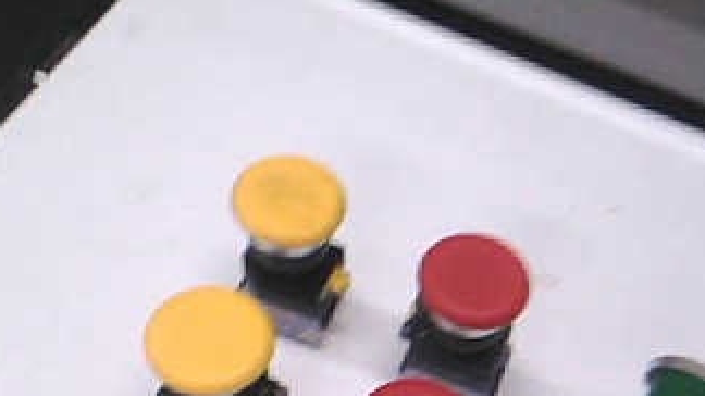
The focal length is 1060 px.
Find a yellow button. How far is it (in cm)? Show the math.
Position in the image: (209, 340)
Opposite edges: (156, 369), (266, 313)
Size in pixels = √((266 − 156)² + (369 − 313)²) = 123 px
Real size ≈ 3.7 cm
Distance from the camera = focal length × real size ÷ size in pixels = 1060 × 3.7 ÷ 123 = 31.9 cm
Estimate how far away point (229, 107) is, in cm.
46.3
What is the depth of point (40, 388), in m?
0.384
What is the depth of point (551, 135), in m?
0.485
